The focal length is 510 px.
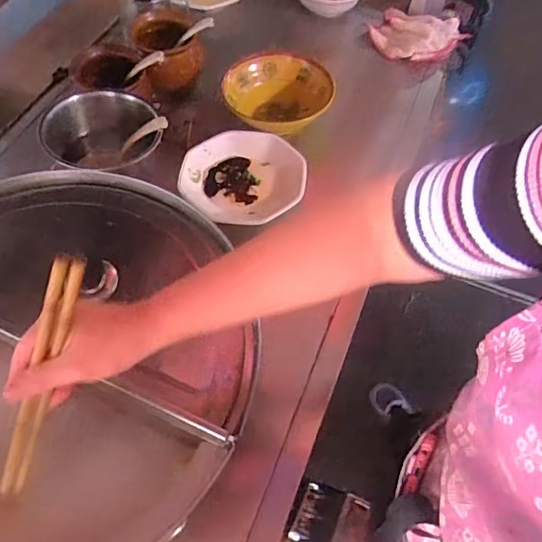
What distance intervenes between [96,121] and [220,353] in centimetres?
40.2

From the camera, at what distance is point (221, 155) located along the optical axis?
30.03 inches

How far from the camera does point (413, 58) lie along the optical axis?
0.908 meters

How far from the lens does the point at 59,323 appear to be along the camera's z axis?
351 mm

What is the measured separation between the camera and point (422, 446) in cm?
49.8

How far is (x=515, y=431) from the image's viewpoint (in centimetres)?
28.7

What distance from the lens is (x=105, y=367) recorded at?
1.218ft

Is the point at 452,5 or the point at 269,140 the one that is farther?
the point at 452,5

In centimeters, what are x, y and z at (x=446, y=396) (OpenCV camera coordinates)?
(44.8, 32.0, 129.4)

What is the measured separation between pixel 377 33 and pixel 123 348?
82.0 cm

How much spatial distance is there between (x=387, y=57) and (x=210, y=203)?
477mm

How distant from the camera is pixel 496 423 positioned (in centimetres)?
30.6

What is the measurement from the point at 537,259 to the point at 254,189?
0.470 m

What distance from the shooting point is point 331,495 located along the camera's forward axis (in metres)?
0.779

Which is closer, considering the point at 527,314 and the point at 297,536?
the point at 527,314

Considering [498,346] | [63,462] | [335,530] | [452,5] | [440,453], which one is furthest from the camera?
[452,5]

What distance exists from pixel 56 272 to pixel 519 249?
29.2 centimetres

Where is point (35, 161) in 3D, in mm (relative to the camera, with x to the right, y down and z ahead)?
(-342, -159, 736)

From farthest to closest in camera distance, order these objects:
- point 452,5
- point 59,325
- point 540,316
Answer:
1. point 452,5
2. point 59,325
3. point 540,316

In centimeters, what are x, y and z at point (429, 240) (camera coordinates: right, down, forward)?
(11.0, -2.1, 35.1)

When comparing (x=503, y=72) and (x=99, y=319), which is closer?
(x=99, y=319)

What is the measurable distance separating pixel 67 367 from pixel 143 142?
430 mm

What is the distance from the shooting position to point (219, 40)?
3.259 ft
